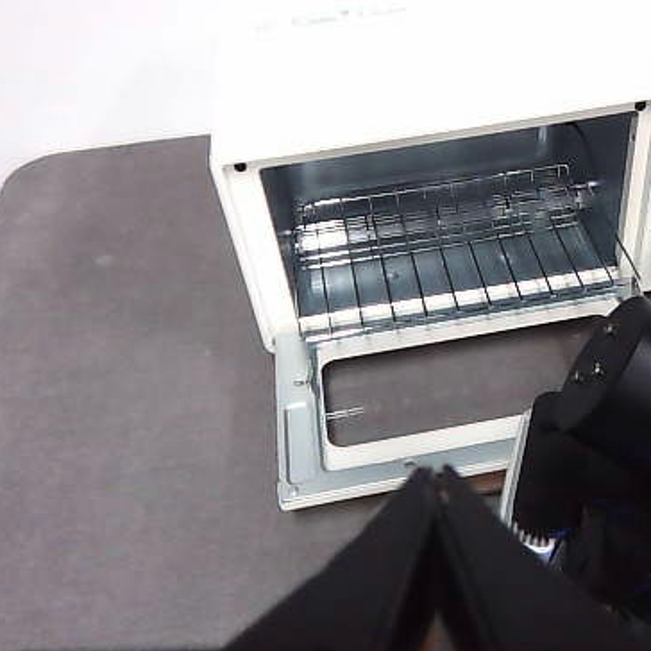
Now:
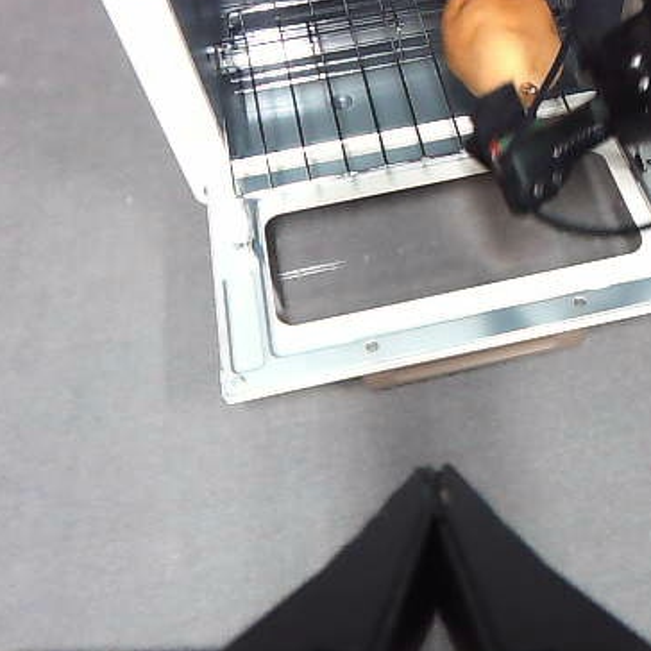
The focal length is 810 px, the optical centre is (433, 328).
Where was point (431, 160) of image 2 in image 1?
[464, 318]
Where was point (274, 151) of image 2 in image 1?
[335, 310]
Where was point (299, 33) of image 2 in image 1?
[359, 223]
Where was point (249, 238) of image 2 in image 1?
[308, 377]
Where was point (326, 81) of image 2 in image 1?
[380, 260]
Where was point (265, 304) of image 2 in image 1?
[319, 430]
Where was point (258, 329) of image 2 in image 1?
[312, 449]
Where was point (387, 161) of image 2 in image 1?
[427, 319]
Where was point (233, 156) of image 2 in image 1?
[300, 314]
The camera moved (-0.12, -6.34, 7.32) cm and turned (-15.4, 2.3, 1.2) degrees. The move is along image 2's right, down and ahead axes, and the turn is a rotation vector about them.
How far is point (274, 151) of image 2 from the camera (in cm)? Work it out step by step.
In image 1: (335, 310)
Lens distortion: small
With the camera's turn undone = (335, 310) rotated by (15.4, -2.3, -1.2) degrees = (294, 87)
Disparity in y = 87 − 151 = -64 px
Pixels from centre = 87 − 328 = -241 px
Depth = (focal length × move down − pixels from centre × move ahead) / disparity = (810 × (-6.34) − (-241) × 7.32) / (-64) = (-5135.4 − (-1764.12)) / (-64) = -3371.28 / (-64) = 52.7 cm
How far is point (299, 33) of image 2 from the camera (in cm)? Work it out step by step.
In image 1: (359, 223)
Lens distortion: small
With the camera's turn undone = (359, 223) rotated by (15.4, -2.3, -1.2) degrees = (314, -11)
Disparity in y = -11 − 33 = -44 px
Pixels from centre = -11 − 328 = -339 px
Depth = (focal length × move down − pixels from centre × move ahead) / disparity = (810 × (-6.34) − (-339) × 7.32) / (-44) = (-5135.4 − (-2481.48)) / (-44) = -2653.92 / (-44) = 60.3 cm
